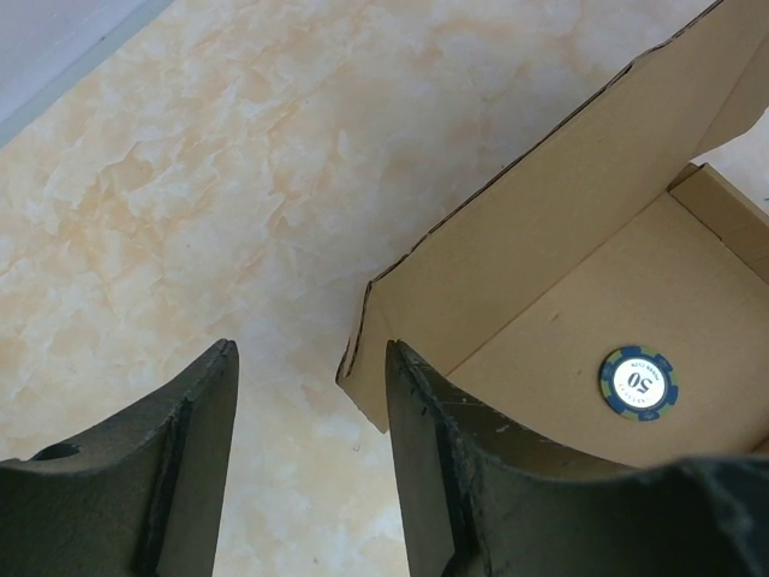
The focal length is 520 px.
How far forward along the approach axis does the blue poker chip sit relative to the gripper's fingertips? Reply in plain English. 6.3 centimetres in the pointing direction.
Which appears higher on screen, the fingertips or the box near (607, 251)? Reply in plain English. The box near (607, 251) is higher in the 2D image.
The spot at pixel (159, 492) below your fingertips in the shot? Yes.
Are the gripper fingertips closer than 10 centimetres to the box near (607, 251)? no
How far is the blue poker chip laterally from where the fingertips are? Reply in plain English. 17.7 centimetres to the right to line up with the blue poker chip.
